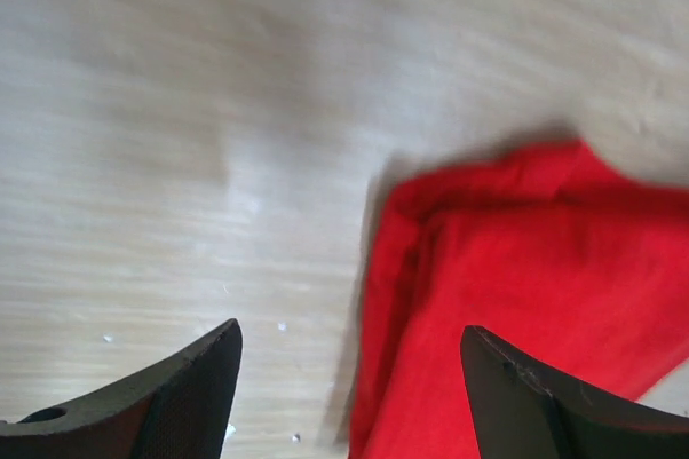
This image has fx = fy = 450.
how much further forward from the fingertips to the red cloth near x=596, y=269 5.5 cm in the pointing direction.
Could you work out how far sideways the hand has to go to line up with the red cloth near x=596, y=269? It comes to 11.4 cm to the right.
